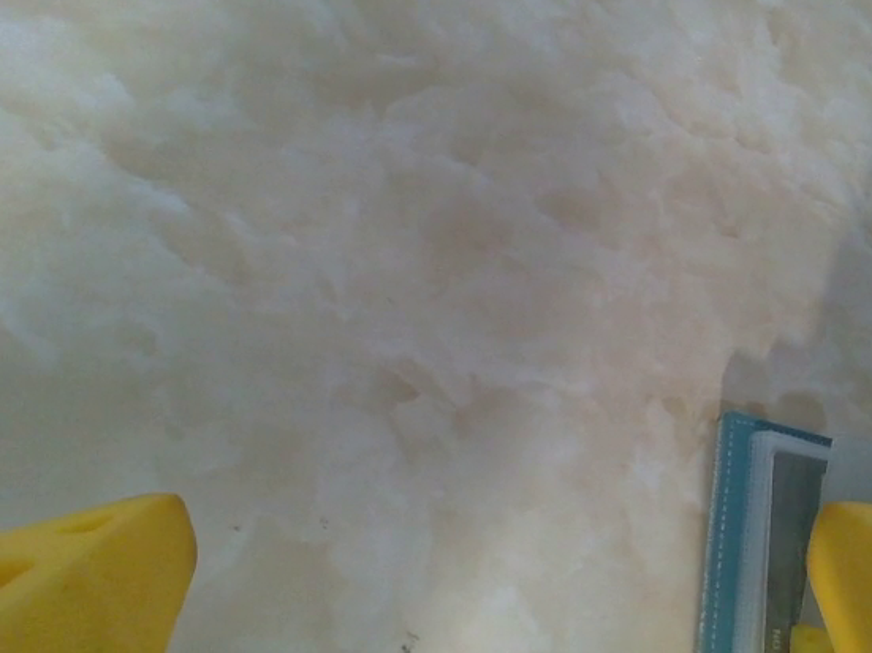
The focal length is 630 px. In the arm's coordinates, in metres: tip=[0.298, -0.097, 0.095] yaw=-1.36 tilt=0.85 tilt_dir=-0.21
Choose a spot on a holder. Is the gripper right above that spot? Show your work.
Holder: pixel (730, 552)
Spot straight below the gripper: (369, 517)
Gap right in the picture ~ 0.116 m
Gap up in the picture ~ -0.012 m
Picture right, in the arm's axes = (cos(yaw), sin(yaw)) = (cos(-1.36), sin(-1.36)) = (0.209, -0.978)
Picture up, in the arm's axes = (-sin(yaw), cos(yaw)) = (0.978, 0.209)
Move = gap right * picture right + gap up * picture up = 0.116 * (0.209, -0.978) + (-0.012) * (0.978, 0.209) = (0.013, -0.116) m
Target = tip + move = (0.298, -0.097) + (0.013, -0.116) = (0.311, -0.213) m
Length of the move = sqrt(0.013**2 + (-0.116)**2) = 0.117 m
Lined up (within 0.02 m)? 0.117 >= 0.02, so no
